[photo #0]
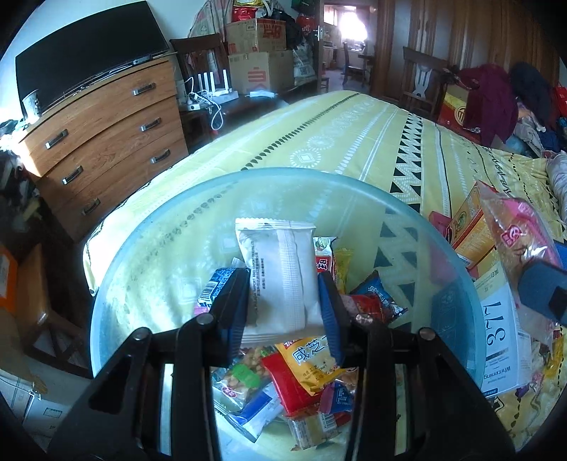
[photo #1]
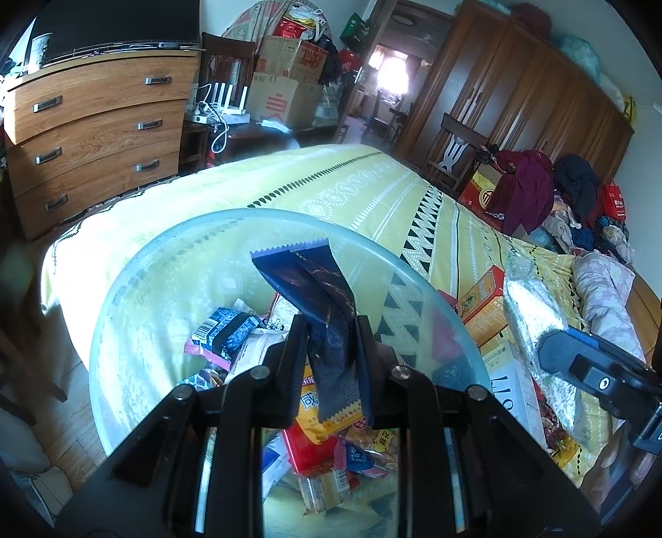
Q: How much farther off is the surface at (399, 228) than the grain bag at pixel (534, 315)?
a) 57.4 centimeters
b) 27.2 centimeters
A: a
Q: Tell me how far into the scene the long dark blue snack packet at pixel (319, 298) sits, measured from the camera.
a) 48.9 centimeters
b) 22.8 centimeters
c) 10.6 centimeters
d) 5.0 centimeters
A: c
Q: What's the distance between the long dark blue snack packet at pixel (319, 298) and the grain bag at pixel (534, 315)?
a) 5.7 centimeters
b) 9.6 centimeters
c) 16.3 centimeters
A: b
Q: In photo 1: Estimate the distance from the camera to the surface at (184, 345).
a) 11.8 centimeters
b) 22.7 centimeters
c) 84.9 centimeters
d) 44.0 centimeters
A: b
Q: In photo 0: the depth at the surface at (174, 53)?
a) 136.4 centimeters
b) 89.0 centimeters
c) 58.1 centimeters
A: b
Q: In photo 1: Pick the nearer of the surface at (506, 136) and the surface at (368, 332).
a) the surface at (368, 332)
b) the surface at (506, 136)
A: a
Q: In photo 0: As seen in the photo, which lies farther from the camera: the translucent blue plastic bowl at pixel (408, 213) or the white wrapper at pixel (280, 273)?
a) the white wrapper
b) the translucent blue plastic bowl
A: b
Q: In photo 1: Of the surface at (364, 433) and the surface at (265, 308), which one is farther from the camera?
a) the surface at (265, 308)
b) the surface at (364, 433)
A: a
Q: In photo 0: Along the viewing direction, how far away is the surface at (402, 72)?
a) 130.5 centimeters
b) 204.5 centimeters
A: a
